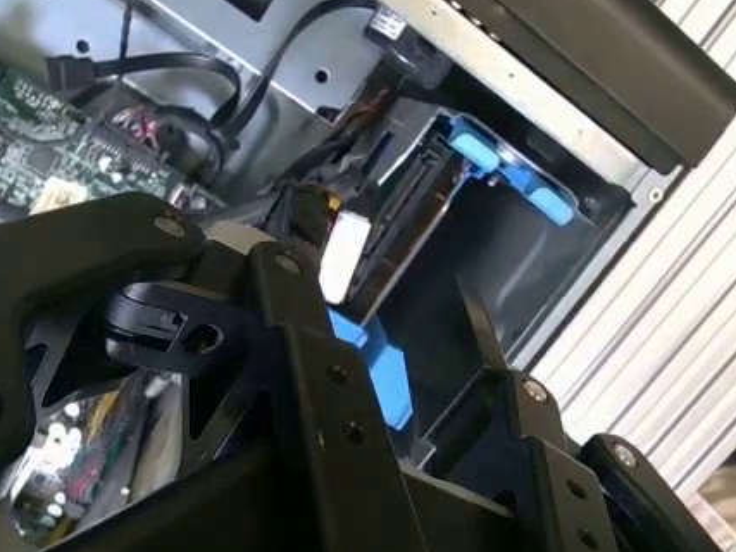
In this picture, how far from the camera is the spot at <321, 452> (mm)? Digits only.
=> 75
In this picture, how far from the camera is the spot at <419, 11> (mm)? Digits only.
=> 184
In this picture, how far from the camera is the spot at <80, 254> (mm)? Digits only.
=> 89
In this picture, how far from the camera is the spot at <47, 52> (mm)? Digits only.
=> 313
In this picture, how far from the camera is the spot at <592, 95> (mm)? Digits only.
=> 200
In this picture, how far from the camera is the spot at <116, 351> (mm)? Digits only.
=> 97
